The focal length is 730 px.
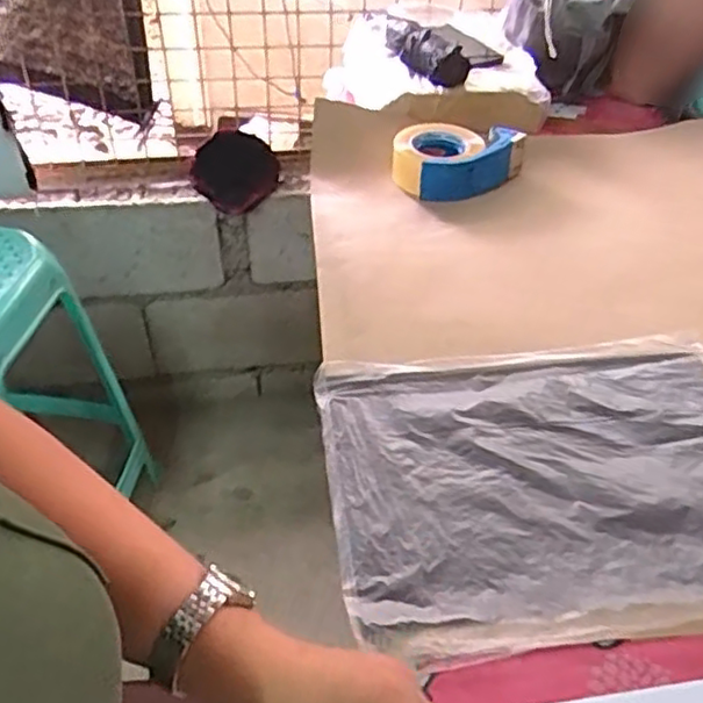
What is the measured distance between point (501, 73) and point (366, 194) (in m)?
0.32

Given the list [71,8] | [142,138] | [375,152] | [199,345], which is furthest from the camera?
[199,345]

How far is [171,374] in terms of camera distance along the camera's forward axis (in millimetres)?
1550

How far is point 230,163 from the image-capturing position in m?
1.31

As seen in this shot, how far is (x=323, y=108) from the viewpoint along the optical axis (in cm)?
99.8

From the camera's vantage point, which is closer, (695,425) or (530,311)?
(695,425)

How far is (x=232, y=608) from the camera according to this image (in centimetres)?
36.5

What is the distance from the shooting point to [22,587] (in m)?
0.24

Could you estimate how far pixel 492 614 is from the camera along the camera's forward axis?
0.53 metres

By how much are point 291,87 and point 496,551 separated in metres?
0.92

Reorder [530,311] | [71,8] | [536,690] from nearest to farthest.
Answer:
1. [536,690]
2. [530,311]
3. [71,8]

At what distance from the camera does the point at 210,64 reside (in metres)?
1.21

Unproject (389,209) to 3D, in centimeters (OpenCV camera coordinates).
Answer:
(4.8, -17.6, 89.8)

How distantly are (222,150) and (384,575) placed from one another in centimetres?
95.3

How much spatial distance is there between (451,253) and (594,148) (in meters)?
0.36

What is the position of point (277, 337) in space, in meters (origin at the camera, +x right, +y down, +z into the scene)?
(-0.150, -0.030, 1.498)

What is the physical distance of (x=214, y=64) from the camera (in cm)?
120.7

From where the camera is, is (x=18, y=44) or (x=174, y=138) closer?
(x=18, y=44)

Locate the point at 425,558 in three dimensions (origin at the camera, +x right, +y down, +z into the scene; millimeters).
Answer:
(57, 156, 559)

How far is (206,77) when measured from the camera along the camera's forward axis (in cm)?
122.0

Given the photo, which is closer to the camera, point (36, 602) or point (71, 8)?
point (36, 602)

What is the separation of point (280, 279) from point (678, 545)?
0.95 meters

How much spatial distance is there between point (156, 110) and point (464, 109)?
0.55 metres
